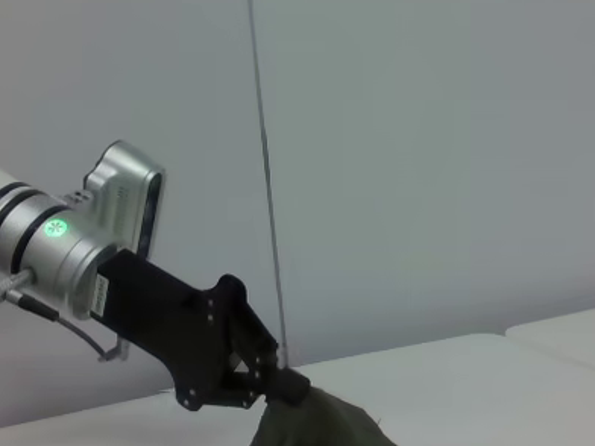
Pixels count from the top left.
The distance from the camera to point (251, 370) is 537 millimetres.
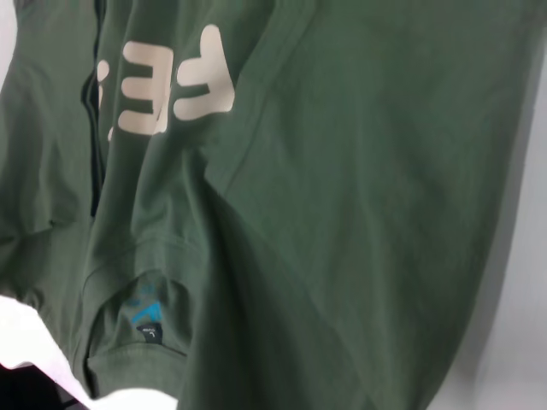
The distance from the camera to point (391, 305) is 205 millimetres.
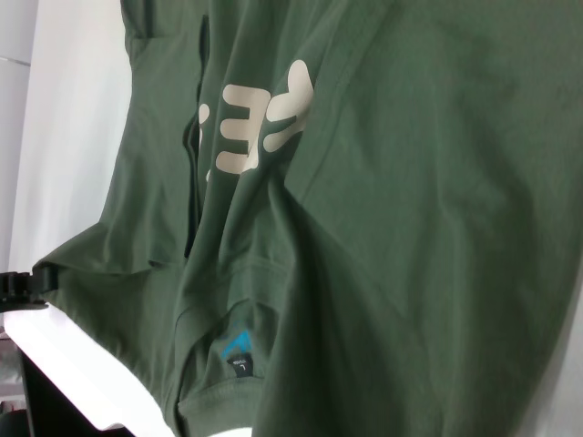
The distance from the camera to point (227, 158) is 343 millimetres.
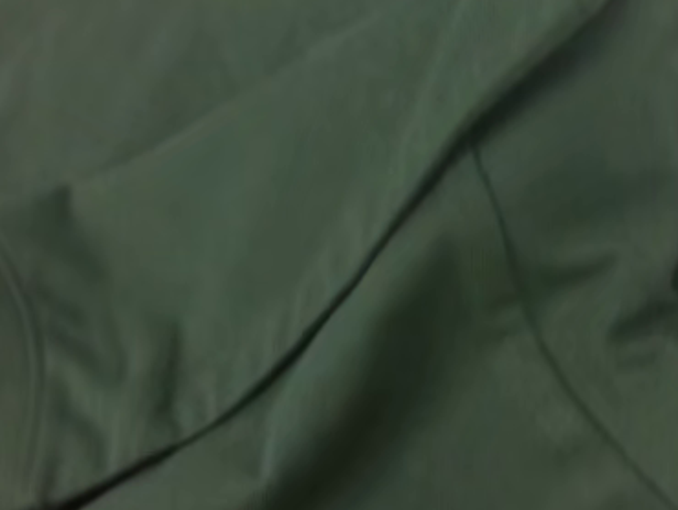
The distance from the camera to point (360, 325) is 207 millimetres.
